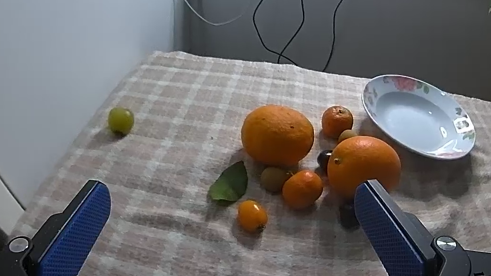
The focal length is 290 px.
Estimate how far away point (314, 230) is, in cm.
23.5
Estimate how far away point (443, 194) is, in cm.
25.5
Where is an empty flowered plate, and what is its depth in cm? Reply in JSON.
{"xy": [447, 148], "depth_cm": 30.0}
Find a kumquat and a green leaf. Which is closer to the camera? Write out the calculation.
Kumquat: pixel (252, 215), depth ≈ 23.2 cm
Green leaf: pixel (230, 183), depth ≈ 27.9 cm
Comparison: 23.2 < 27.9
Closer: kumquat
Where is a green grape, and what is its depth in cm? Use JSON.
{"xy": [121, 119], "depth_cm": 32.5}
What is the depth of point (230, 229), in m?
0.236
